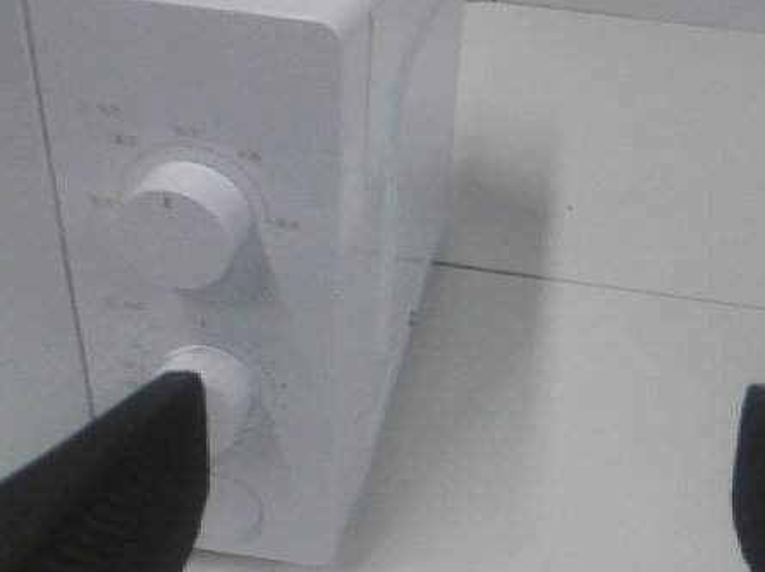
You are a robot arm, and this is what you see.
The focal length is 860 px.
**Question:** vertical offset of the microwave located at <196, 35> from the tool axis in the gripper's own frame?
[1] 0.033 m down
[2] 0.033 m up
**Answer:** [2]

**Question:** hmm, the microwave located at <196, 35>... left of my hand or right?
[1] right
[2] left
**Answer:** [2]

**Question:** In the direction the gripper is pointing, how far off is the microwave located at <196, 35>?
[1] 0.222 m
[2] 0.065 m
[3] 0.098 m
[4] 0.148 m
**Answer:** [4]

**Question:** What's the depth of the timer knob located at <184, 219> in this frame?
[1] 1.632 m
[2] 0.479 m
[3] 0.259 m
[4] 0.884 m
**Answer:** [3]

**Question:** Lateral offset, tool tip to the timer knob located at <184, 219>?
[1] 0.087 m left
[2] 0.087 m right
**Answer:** [1]

